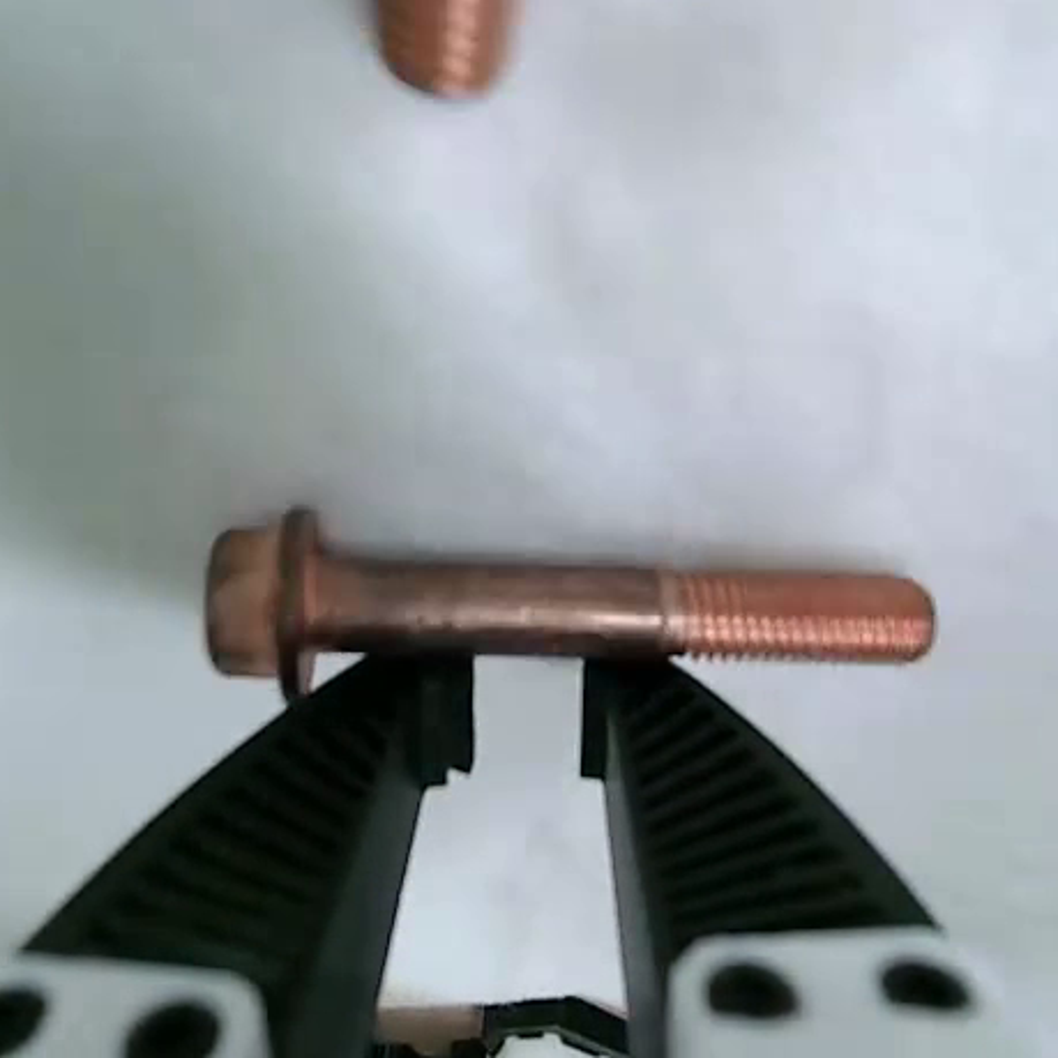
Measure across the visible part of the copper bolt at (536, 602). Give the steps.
Actual span: about 8.2 cm
Endpoints: (206, 602), (932, 602)
Apparent span = 932 - 206 = 726 px
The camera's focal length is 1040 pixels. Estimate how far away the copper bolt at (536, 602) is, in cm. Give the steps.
Distance = focal length * actual span / apparent span = 1040 * 8.2 / 726 = 11.7 cm
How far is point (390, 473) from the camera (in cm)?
11.4
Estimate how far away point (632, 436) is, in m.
0.110
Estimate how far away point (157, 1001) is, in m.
0.073
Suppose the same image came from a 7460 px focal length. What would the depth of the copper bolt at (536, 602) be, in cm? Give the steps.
Distance = focal length * actual span / apparent span = 7460 * 8.2 / 726 = 84.3 cm
